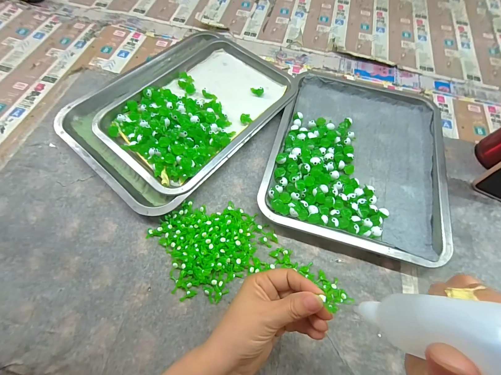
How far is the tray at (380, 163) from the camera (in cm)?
37.0
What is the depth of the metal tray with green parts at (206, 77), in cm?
39.5
